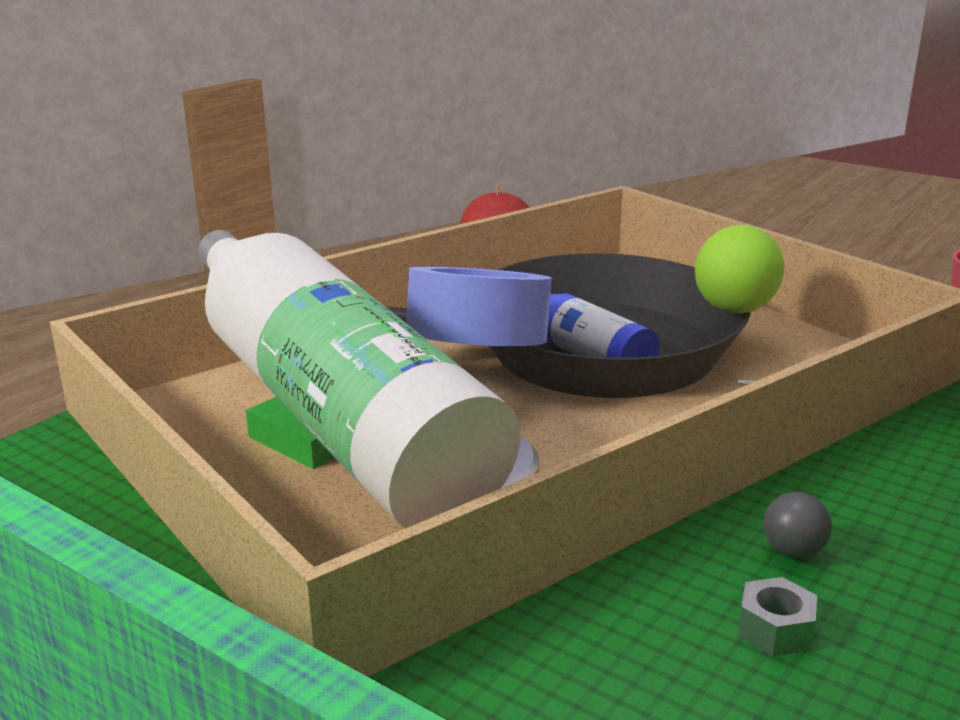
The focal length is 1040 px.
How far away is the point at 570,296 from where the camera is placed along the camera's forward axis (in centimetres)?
88.7

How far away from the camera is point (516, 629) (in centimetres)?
57.7

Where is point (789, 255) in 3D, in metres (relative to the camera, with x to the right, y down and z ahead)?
(0.283, -0.096, 0.951)

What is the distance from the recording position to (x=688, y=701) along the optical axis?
526 mm

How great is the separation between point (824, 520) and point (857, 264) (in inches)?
13.88

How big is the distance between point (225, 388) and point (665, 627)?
1.396 ft

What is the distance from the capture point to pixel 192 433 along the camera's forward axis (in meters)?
0.775

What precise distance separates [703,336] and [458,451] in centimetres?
41.9

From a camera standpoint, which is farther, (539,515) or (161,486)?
(161,486)

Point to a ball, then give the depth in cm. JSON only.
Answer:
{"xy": [797, 525], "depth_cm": 61.3}

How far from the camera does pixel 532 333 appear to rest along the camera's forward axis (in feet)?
2.476

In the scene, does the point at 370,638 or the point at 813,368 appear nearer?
the point at 370,638

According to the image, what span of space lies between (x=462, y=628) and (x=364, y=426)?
0.126m

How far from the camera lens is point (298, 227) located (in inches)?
155.88

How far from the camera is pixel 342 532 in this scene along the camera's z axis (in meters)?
0.657

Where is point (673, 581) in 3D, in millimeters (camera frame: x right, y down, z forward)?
(114, 131, 615)

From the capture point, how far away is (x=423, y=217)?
4242mm

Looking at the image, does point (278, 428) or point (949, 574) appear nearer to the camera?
point (949, 574)
